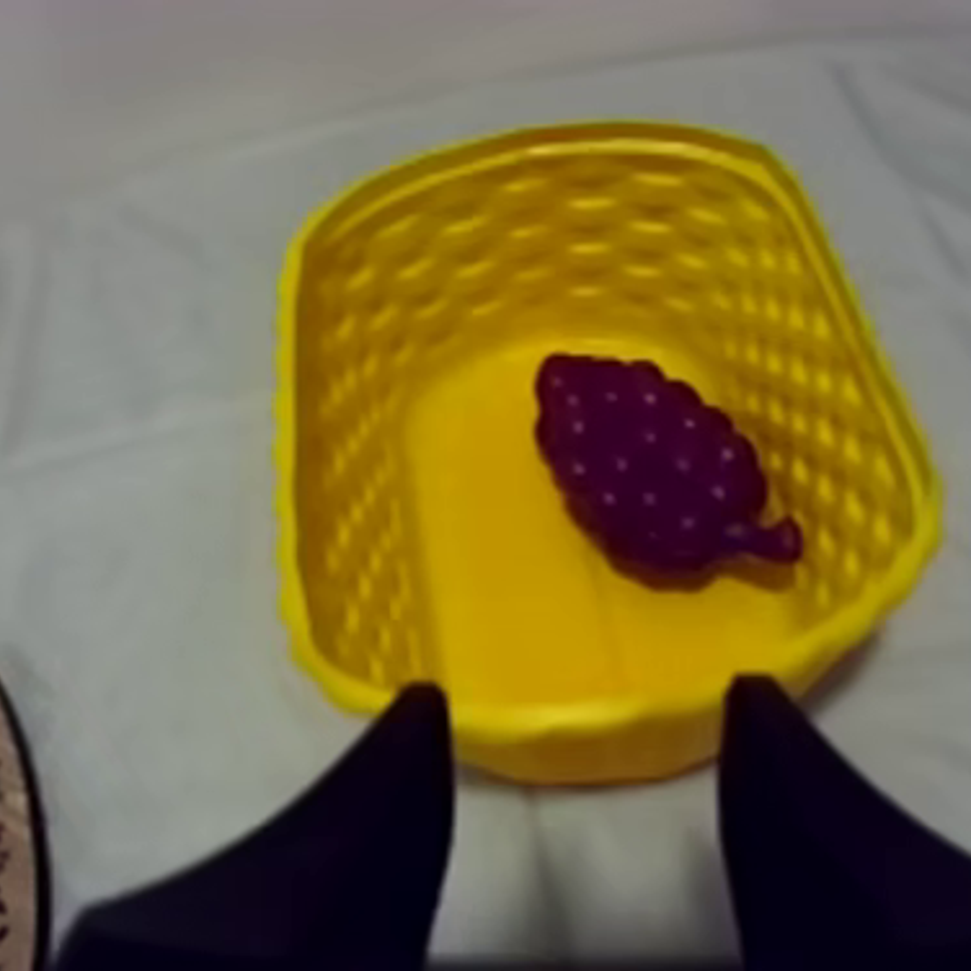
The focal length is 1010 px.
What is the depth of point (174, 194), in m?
0.496
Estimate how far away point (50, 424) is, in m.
0.418
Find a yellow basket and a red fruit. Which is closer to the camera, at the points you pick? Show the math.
Yellow basket: pixel (618, 241), depth ~ 39.1 cm
Red fruit: pixel (654, 460), depth ~ 34.1 cm
Depths: 34.1 < 39.1
Closer: red fruit
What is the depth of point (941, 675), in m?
0.343
